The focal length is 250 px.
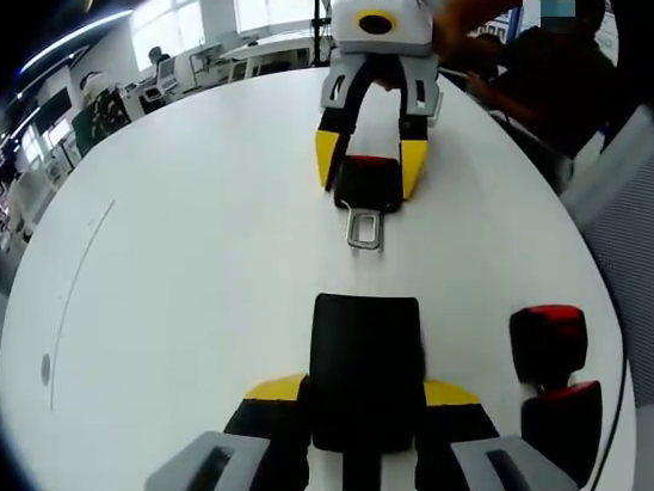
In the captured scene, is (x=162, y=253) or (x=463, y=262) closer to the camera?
(x=463, y=262)

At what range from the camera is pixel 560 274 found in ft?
0.451

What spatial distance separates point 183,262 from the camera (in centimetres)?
17.9

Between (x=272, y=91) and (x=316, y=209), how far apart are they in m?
0.359

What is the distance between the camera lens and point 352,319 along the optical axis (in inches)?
4.05

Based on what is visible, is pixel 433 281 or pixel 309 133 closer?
pixel 433 281

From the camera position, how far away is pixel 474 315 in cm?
13.1

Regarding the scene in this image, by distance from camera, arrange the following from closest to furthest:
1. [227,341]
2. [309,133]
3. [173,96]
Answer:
[227,341] → [309,133] → [173,96]

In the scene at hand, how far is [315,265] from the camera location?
0.165m

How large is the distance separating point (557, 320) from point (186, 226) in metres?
0.282

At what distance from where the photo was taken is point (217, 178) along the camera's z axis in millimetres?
240

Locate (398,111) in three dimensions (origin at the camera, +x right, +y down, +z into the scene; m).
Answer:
(0.093, -0.188, 0.306)

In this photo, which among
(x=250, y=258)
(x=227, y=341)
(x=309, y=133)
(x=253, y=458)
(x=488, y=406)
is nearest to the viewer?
(x=253, y=458)

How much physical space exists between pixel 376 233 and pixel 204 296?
12.7 cm

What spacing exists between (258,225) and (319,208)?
0.049m

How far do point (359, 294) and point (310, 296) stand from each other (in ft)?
0.098

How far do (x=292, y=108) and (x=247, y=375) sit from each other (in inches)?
13.76

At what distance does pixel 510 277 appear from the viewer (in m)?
0.143

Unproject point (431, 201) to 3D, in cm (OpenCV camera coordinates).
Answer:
(8.5, -3.7, 19.2)

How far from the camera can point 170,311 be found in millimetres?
154

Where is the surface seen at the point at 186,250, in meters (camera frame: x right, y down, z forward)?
(-0.116, 0.002, 0.186)

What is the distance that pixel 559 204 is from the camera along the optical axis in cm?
18.4
